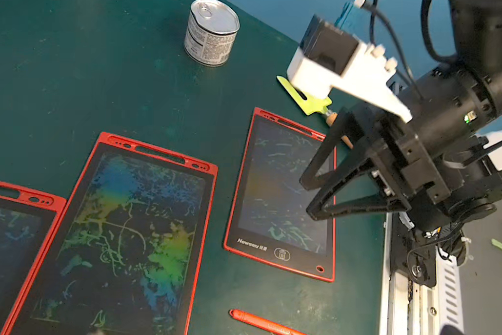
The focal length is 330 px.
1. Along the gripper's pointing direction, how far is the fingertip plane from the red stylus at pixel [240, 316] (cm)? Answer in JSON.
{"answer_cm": 16.5}
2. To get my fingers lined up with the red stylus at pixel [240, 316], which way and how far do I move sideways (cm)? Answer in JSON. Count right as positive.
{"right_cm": -3.2}
